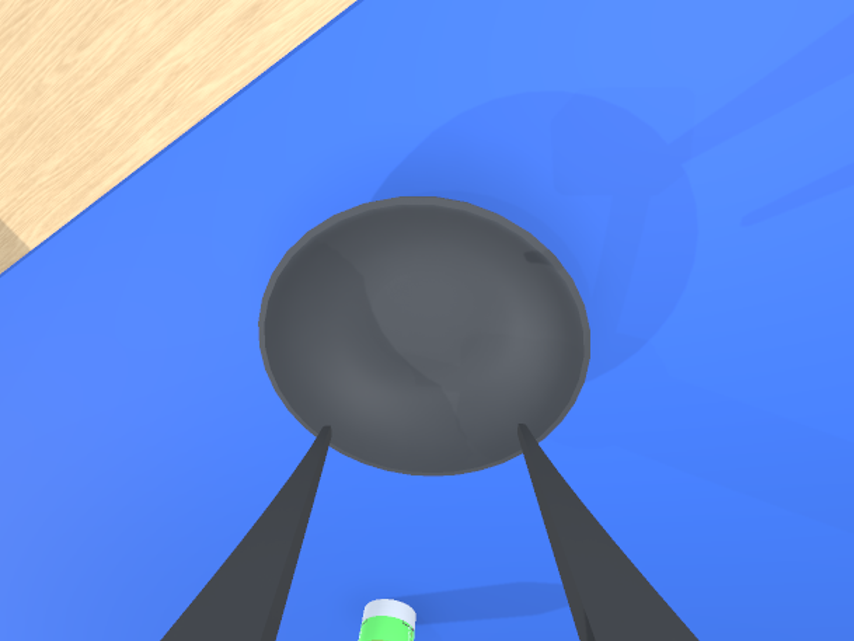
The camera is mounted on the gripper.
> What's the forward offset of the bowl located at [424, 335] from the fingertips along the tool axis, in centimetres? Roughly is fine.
Something like 8 cm.
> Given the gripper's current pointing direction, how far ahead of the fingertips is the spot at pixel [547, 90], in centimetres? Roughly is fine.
Roughly 7 cm.
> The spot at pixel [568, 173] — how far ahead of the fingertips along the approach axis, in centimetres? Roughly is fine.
7 cm in the pointing direction.
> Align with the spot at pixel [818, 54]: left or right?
I'm going with right.
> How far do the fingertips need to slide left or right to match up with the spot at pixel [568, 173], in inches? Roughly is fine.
Something like 3 in right.
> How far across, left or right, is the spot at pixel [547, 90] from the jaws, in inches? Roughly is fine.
Estimate: 2 in right.
